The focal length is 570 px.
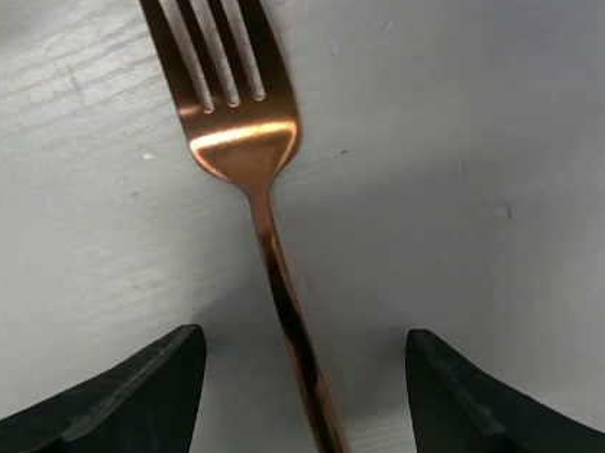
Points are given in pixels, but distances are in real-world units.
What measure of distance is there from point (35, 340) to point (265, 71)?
93 millimetres

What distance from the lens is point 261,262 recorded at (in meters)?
0.142

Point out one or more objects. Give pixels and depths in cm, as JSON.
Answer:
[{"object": "copper fork", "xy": [248, 149], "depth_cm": 13.2}]

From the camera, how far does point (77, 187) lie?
138 mm

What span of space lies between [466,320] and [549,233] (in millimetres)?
30

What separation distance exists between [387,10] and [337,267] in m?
0.059

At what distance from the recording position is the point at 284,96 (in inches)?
5.08

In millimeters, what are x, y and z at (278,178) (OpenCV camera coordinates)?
(-6, -11, 135)

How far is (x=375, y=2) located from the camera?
124 mm

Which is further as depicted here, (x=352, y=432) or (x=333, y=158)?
(x=352, y=432)

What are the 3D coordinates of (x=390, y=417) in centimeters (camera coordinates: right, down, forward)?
(2.4, 5.3, 15.4)

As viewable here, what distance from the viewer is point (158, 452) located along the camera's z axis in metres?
0.107

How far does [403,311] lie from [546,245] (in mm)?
39

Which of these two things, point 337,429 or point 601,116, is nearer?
point 601,116

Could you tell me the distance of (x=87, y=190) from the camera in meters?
0.138

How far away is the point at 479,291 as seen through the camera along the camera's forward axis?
14.2 centimetres

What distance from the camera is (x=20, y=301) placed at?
0.482ft
